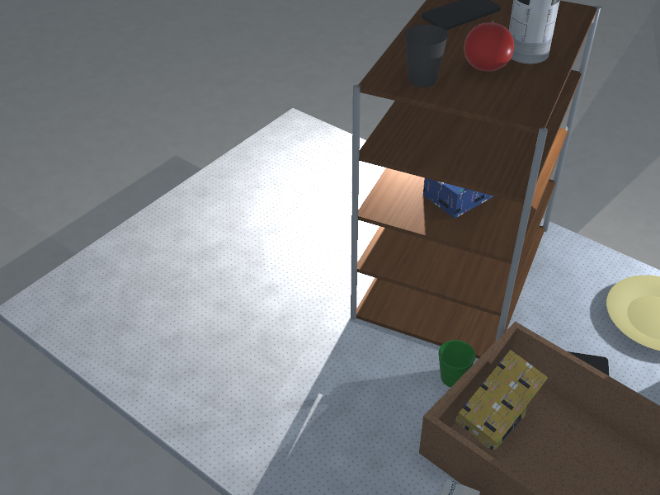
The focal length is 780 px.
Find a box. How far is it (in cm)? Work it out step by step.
Pixel: (501, 399)
Edges: (472, 435), (528, 363)
Apparent size = √((528 − 472)² + (435 − 363)²) = 91 px
Real size ≈ 17.6 cm
Depth = focal length × real size / apparent size = 780 × 17.6 / 91 = 150.9 cm
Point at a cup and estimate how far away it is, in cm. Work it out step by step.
Pixel: (424, 54)
Edges: (426, 24), (426, 87)
Apparent size = 87 − 24 = 63 px
Real size ≈ 10.4 cm
Depth = focal length × real size / apparent size = 780 × 10.4 / 63 = 128.8 cm
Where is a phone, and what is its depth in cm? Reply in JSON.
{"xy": [459, 12], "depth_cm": 149.2}
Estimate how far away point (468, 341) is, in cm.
165.0
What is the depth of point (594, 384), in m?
1.466
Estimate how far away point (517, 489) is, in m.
1.300
